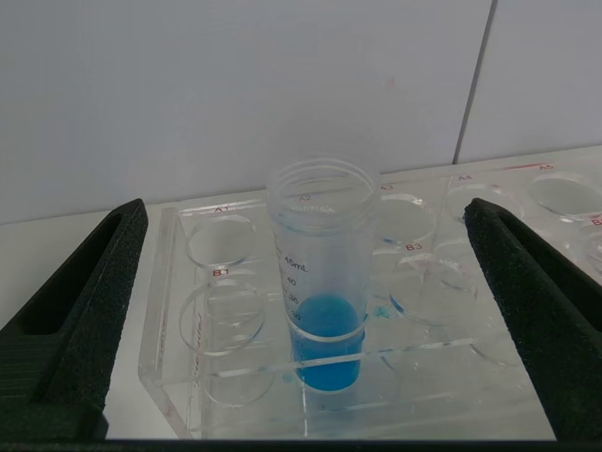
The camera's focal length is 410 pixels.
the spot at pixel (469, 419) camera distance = 7.5 inches
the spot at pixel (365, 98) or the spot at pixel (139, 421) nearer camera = The spot at pixel (139, 421)
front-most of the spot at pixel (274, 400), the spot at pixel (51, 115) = The spot at pixel (274, 400)
